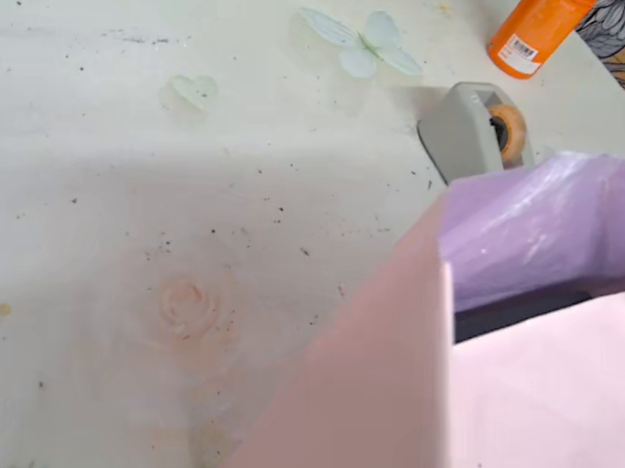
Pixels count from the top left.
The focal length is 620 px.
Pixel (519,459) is one hundred thirty-seven millimetres above the table.
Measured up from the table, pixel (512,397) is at one hundred thirty-nine millimetres.
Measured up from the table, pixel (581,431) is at one hundred forty millimetres.
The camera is two hundred seventy-eight millimetres above the table.
